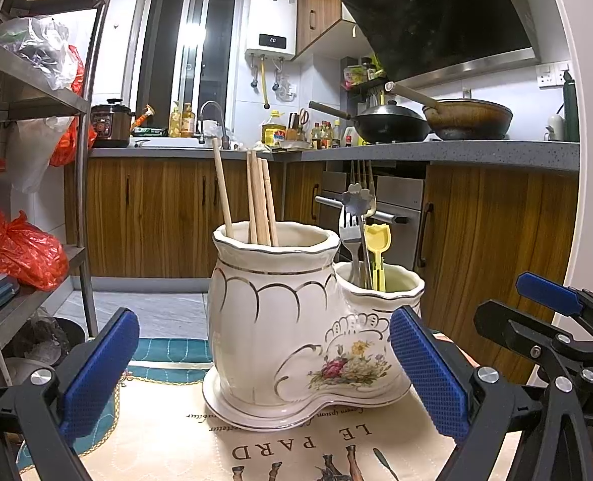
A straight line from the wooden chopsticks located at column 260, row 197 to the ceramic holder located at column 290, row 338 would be 0.112 meters long.
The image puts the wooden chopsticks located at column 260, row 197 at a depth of 0.237 meters.
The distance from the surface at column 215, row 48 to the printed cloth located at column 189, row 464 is 2.468 meters.
